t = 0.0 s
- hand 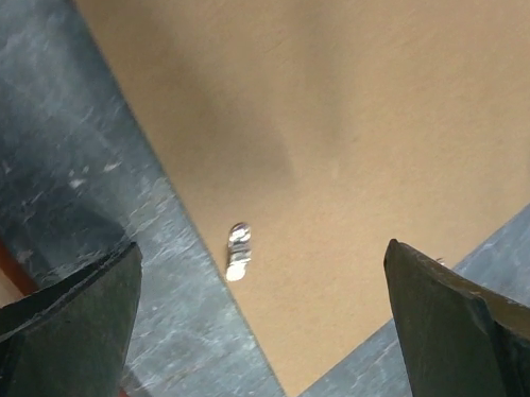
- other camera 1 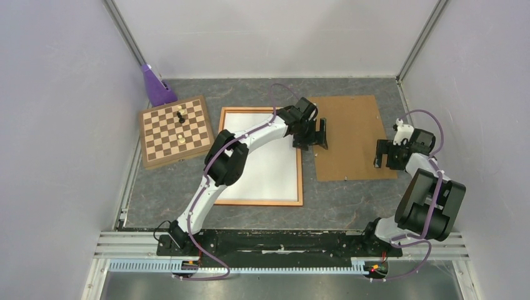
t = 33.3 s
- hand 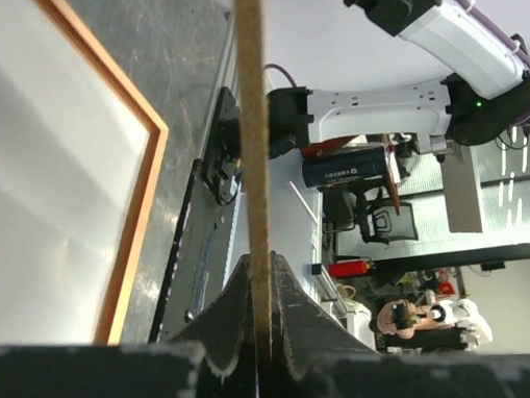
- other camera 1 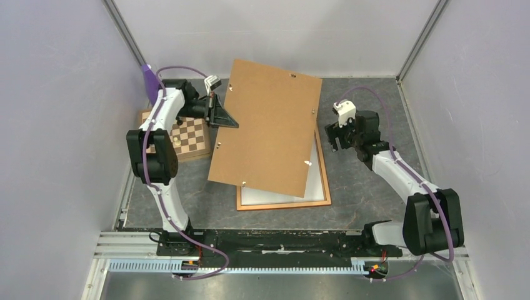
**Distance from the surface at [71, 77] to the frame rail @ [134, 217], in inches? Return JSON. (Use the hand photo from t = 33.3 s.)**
{"value_in": 5.8}

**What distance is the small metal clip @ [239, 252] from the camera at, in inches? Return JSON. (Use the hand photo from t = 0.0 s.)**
{"value_in": 7.0}

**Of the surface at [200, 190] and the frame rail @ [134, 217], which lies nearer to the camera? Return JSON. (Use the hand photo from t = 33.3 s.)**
{"value": "frame rail @ [134, 217]"}

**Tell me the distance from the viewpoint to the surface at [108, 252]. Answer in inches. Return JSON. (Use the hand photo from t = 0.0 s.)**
{"value_in": 5.8}

